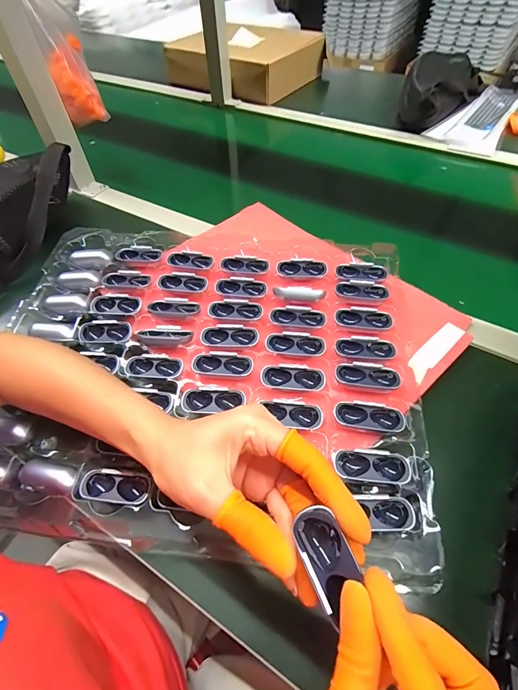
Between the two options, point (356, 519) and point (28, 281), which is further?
point (28, 281)

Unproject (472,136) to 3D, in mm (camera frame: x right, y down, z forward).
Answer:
(418, -407, 675)

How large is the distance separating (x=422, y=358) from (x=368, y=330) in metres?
0.06

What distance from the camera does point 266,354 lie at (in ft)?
1.15

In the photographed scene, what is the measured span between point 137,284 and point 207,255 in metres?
0.09

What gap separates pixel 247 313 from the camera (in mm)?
385

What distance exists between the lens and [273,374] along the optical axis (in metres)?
0.34

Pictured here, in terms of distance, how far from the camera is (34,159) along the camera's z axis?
51.8 centimetres

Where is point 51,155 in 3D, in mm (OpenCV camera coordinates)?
(-294, -268, 489)

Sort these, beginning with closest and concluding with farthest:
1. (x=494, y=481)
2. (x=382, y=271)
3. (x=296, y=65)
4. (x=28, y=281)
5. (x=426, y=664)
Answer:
(x=426, y=664) → (x=494, y=481) → (x=382, y=271) → (x=28, y=281) → (x=296, y=65)

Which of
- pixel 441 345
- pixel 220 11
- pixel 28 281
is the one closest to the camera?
pixel 441 345

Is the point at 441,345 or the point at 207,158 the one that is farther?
the point at 207,158

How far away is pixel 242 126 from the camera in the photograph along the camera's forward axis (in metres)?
0.86

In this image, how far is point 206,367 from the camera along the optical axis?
348 millimetres

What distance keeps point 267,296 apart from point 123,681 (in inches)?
14.39

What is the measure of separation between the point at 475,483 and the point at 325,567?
0.23m

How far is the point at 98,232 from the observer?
45.4 cm

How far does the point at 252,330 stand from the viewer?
366 millimetres

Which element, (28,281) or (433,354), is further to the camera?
(28,281)

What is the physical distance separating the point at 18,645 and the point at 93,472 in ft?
0.40

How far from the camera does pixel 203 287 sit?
0.41m

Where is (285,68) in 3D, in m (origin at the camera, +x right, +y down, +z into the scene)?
(0.060, -0.638, 0.796)

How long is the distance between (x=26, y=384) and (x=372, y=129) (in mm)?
778
